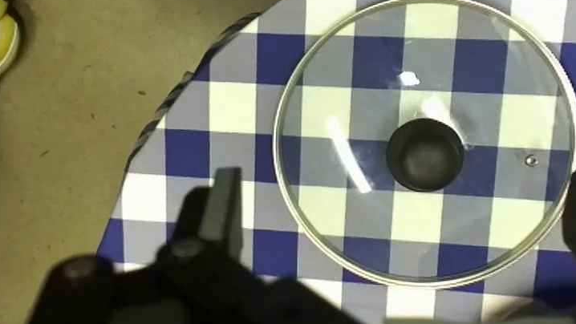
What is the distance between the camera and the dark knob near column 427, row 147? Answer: I'd estimate 45.1 cm.
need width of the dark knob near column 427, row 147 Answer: It's about 5.8 cm across.
